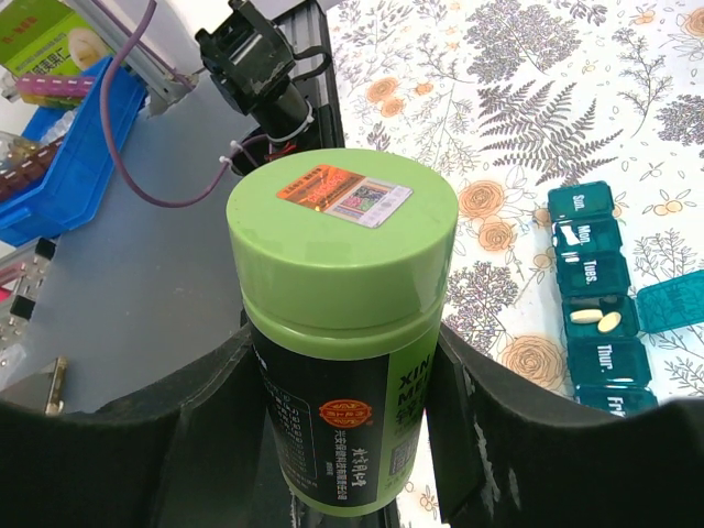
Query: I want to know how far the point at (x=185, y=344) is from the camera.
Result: 17.4 inches
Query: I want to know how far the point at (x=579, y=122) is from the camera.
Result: 14.1 inches
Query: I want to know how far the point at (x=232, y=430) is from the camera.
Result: 3.8 inches
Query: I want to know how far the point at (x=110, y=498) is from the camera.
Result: 2.1 inches
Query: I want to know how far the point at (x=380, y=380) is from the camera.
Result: 3.8 inches
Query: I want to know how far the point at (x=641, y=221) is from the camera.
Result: 11.6 inches
